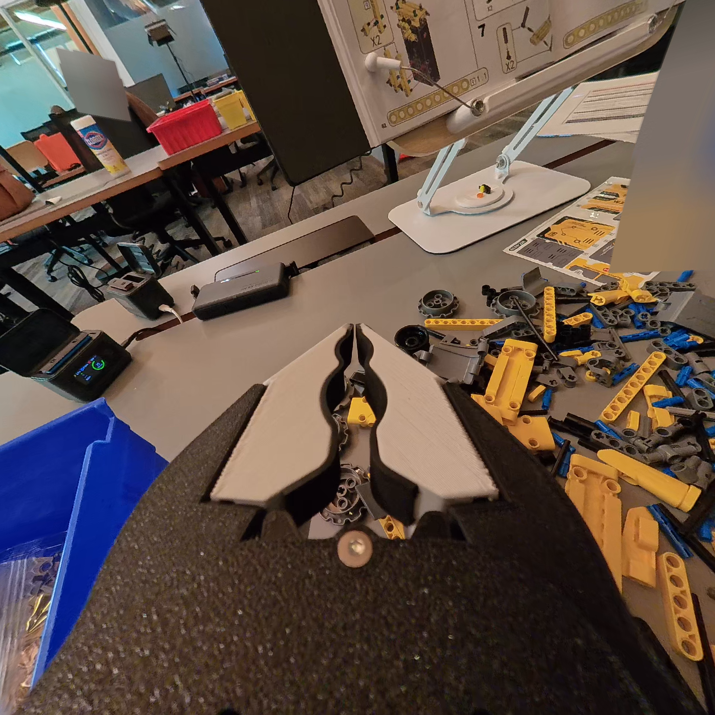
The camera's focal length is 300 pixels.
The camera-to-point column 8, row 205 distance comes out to 140.9 cm.
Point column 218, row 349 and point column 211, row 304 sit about 7.1 cm from each other.
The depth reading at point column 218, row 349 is 36.1 cm.
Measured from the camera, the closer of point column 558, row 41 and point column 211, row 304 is point column 558, row 41.
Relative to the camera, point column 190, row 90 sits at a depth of 361.1 cm.
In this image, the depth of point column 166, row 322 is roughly 43.6 cm.
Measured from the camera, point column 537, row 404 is 21.6 cm away.
